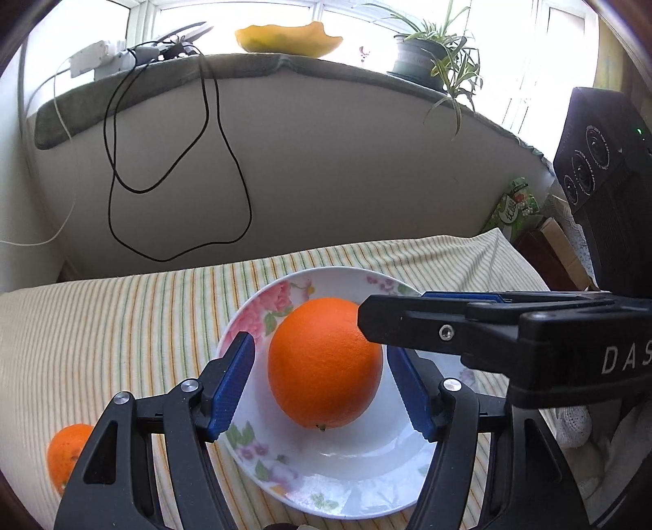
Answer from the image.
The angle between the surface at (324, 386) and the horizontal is 33 degrees.
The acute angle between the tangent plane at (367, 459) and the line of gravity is 60 degrees.
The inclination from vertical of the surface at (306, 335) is 70 degrees.
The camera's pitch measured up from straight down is 45 degrees.
